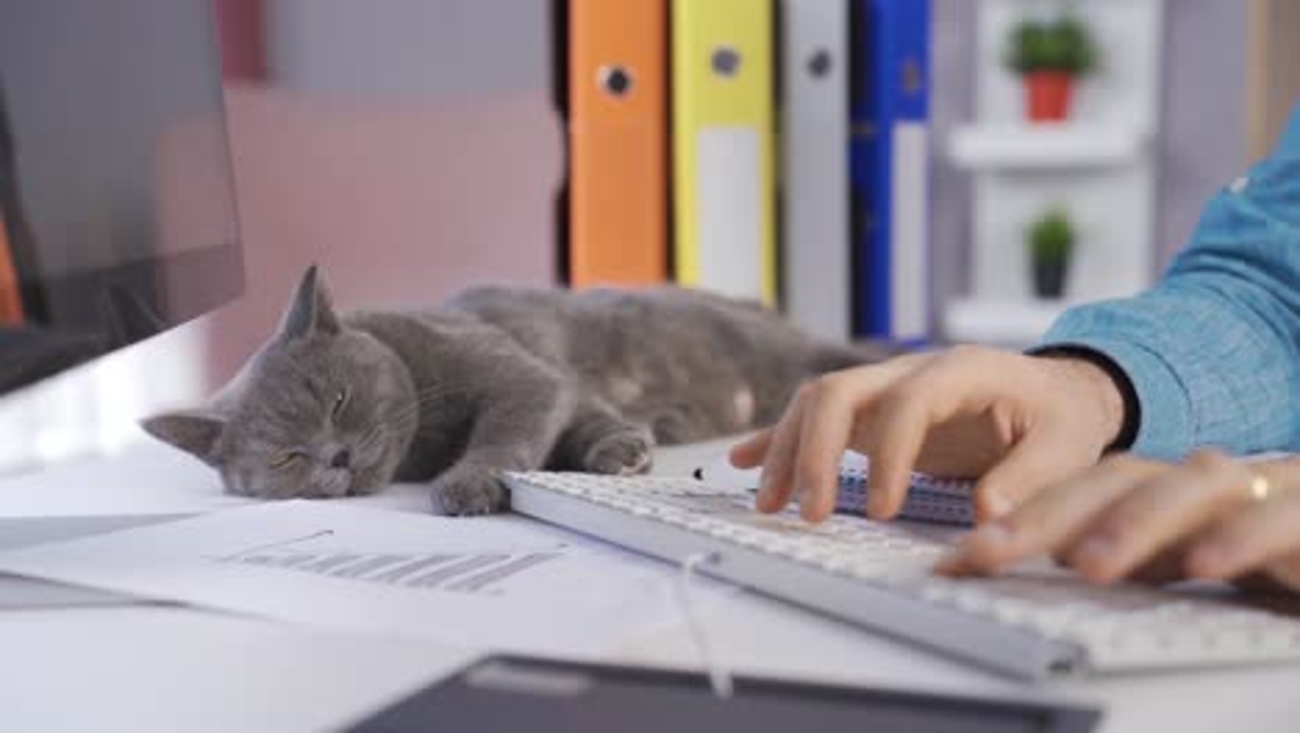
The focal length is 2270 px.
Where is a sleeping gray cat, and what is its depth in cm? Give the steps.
Location: (490, 390)
Edges: (145, 428), (856, 351)
Apparent size = √((856 - 145)² + (428 - 351)²) = 715 px
True size ≈ 36.0 cm
Depth = focal length × true size / apparent size = 2270 × 36.0 / 715 = 114.3 cm
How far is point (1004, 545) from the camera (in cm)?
70.3
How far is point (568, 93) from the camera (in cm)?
146.7
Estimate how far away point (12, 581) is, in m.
0.809
